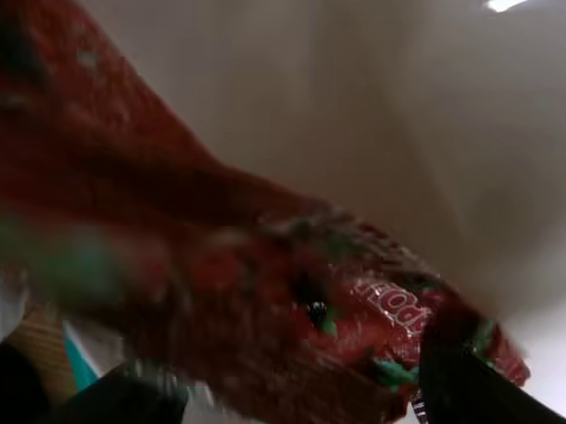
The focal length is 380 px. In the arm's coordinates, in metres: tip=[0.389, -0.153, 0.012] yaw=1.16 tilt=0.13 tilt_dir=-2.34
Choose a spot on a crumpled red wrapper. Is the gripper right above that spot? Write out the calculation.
Crumpled red wrapper: pixel (320, 293)
Spot straight below the gripper: (305, 348)
Offset right in the image: about 0.003 m
Offset up in the image: about 0.016 m
Image right, in the arm's axes = (cos(yaw), sin(yaw)) = (cos(1.16), sin(1.16)) = (0.399, 0.917)
Image up, in the arm's axes = (-sin(yaw), cos(yaw)) = (-0.917, 0.399)
Move = offset right * image right + offset up * image up = 0.003 * (0.399, 0.917) + 0.016 * (-0.917, 0.399) = (-0.013, 0.009) m
New position = tip + move = (0.389, -0.153) + (-0.013, 0.009) = (0.376, -0.144) m
Length of the move = sqrt((-0.013)^2 + 0.009^2) = 0.016 m
Lined up (within 0.02 m)? 0.016 < 0.02, so yes
